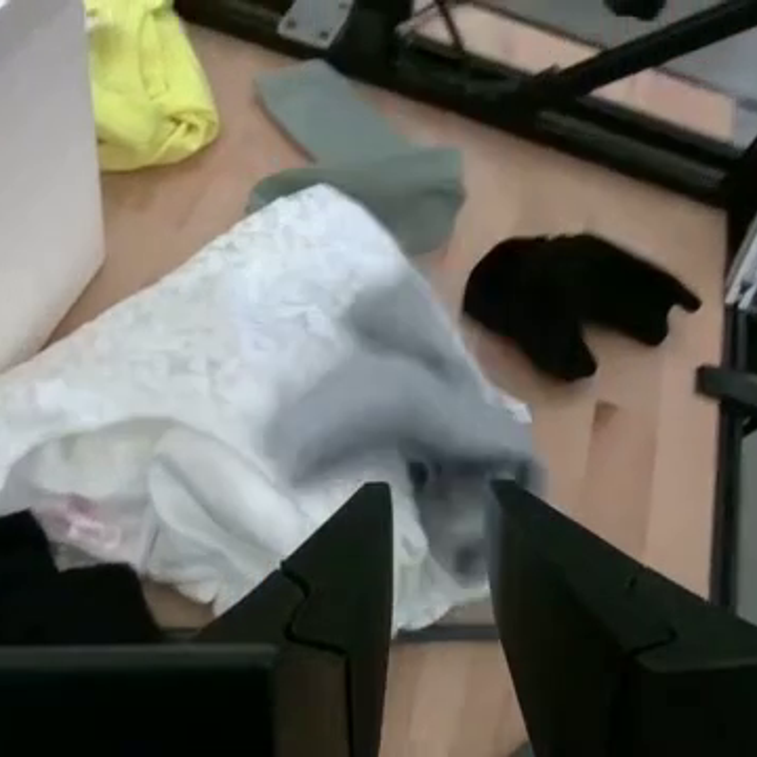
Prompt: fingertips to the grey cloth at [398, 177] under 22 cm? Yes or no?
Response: no

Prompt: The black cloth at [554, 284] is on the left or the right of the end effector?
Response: right

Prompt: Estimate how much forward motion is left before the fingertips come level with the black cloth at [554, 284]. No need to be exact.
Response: 15 in

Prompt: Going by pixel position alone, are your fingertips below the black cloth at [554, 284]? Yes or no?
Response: yes

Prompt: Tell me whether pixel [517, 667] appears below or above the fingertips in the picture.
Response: below

